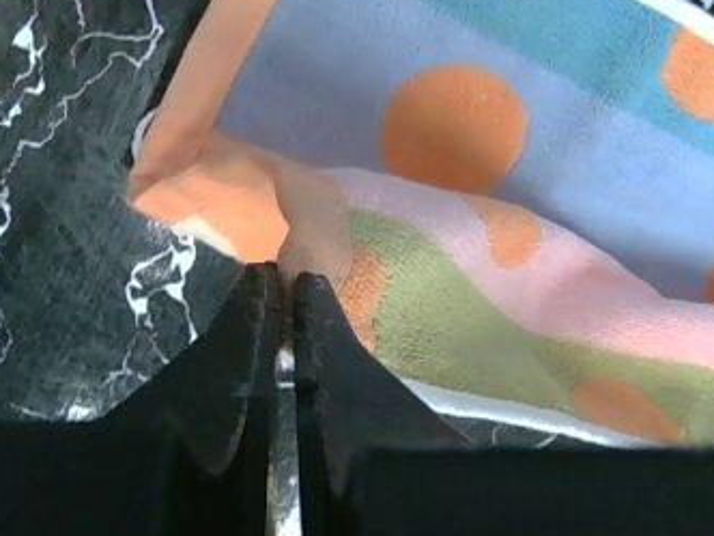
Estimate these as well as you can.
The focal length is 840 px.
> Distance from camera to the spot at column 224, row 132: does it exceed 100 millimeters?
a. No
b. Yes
b
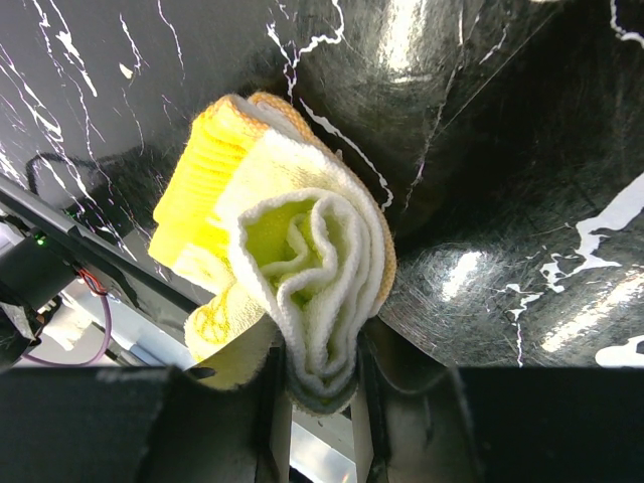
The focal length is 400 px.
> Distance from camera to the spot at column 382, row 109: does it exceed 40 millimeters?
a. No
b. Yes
b
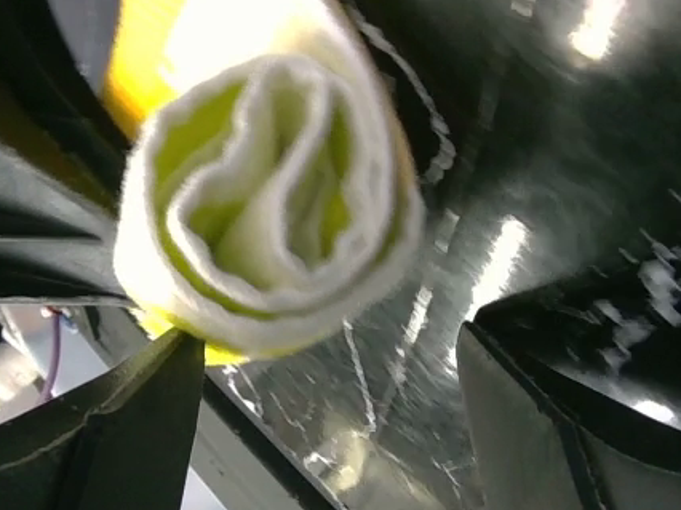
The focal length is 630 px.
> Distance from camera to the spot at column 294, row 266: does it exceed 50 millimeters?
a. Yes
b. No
a
